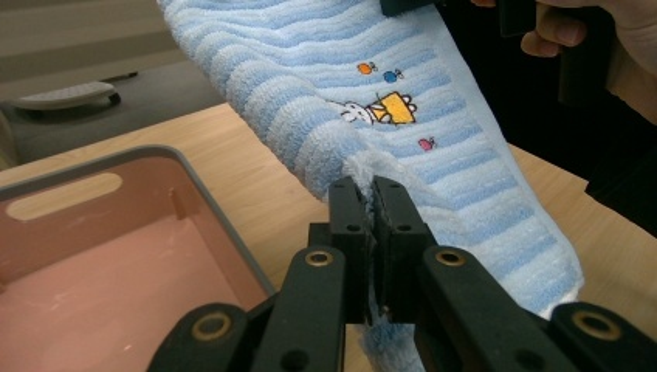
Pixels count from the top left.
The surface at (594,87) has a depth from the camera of 21 centimeters.
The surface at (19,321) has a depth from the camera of 27 centimeters.
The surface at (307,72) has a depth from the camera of 19 centimeters.
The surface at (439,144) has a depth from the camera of 18 centimeters.
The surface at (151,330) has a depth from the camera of 27 centimeters.
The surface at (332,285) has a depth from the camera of 6 centimeters.
